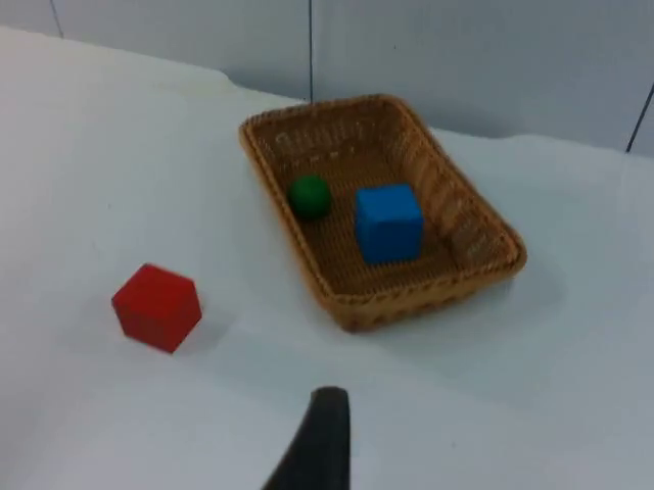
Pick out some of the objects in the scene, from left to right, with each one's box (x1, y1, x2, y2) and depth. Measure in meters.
red cube: [111, 264, 201, 353], 0.493 m
brown wicker basket: [239, 95, 526, 332], 0.703 m
green ball: [287, 176, 331, 219], 0.596 m
blue cube: [355, 185, 424, 264], 0.541 m

